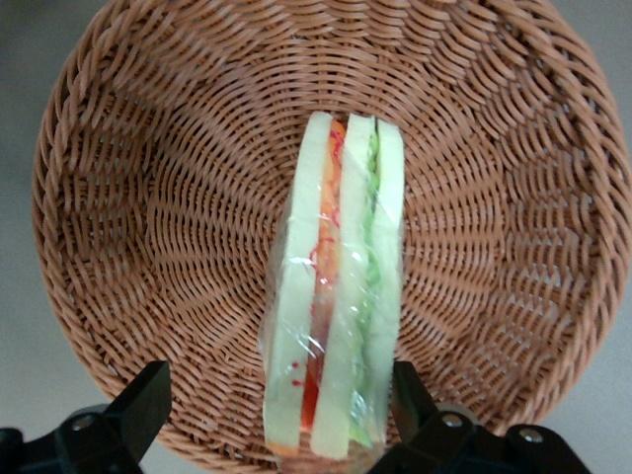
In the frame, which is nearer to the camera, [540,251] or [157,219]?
[540,251]

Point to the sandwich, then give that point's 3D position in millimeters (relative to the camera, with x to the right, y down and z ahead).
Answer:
[336,297], at (7, 22, 150)

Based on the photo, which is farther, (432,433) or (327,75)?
(327,75)

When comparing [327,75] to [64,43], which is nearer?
[327,75]

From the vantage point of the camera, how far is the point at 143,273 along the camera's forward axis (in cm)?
23.7

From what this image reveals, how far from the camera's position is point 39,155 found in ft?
0.59

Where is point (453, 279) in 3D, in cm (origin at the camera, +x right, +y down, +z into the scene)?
(8.2, 2.3, 23.3)

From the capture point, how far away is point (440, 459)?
3.61 inches

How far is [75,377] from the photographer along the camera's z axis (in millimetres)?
281

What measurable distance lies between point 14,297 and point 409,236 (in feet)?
0.91

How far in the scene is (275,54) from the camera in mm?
207

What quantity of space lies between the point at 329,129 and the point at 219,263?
0.367 ft

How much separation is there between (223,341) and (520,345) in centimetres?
18.0

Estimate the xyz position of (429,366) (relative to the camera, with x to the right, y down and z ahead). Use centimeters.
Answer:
(7.1, 8.0, 24.5)

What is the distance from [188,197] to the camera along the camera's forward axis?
0.765 feet

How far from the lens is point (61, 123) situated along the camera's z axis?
17.6 centimetres

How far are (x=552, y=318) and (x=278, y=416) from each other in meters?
0.15

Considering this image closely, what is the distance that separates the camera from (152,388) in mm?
132
